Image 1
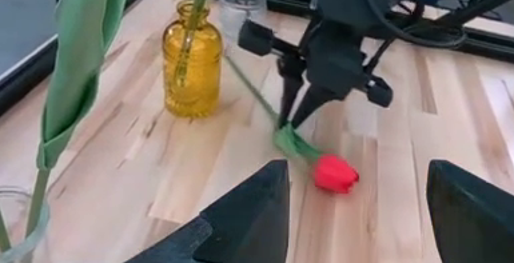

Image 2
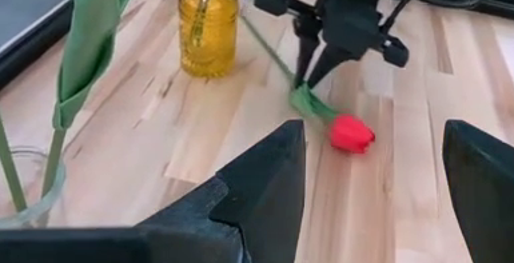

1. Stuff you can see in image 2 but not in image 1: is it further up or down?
Down
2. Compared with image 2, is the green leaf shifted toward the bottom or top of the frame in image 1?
Bottom
